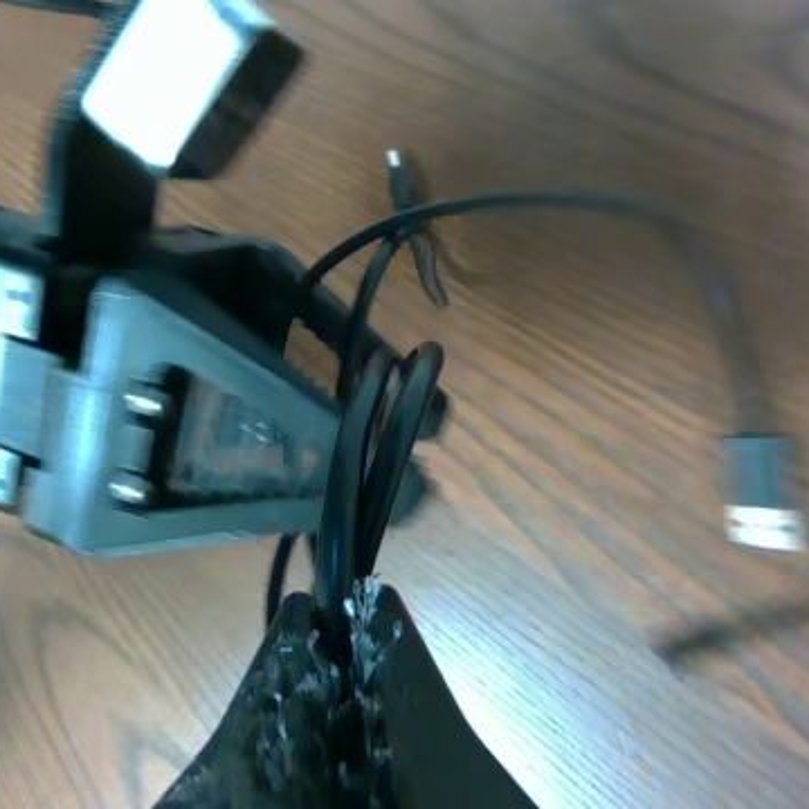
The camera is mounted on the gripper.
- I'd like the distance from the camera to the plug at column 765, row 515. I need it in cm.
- Around 27.4 cm
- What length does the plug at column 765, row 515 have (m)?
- Around 0.043 m
